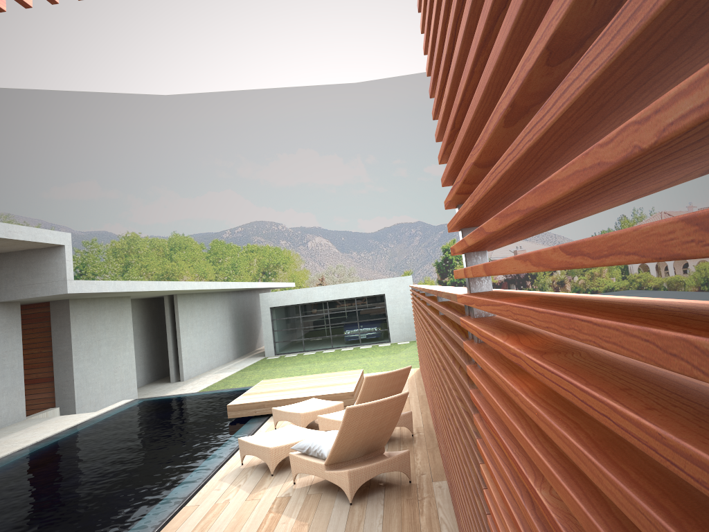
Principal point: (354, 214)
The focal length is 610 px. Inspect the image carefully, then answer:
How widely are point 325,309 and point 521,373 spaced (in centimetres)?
2594

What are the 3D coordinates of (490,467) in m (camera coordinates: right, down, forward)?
(0.41, 0.76, 1.83)

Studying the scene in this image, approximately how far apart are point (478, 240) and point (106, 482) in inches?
269

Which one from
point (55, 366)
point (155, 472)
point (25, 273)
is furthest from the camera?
point (55, 366)

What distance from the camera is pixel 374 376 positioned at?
22.6 ft

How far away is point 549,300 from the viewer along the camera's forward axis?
110 centimetres

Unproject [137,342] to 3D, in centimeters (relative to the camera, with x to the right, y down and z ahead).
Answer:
(-748, 441, 2109)

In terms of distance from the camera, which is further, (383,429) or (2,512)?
(2,512)

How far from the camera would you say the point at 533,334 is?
4.45 ft

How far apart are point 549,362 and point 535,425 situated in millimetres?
374

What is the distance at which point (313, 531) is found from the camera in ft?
15.4

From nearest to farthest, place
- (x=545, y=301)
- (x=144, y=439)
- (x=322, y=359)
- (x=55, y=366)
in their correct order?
(x=545, y=301)
(x=144, y=439)
(x=55, y=366)
(x=322, y=359)

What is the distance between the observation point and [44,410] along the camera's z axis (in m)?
13.2

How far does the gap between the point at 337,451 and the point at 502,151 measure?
4.71 metres

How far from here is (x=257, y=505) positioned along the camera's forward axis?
17.9ft

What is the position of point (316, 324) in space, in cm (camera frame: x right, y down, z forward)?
(-169, 484, 2694)

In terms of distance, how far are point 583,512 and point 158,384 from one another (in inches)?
870

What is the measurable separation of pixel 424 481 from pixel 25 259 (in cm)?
938

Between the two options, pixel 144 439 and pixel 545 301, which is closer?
pixel 545 301

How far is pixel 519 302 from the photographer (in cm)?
115

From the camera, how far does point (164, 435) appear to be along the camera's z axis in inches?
357

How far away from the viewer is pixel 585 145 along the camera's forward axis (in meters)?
0.88

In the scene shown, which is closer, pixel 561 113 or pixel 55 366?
pixel 561 113
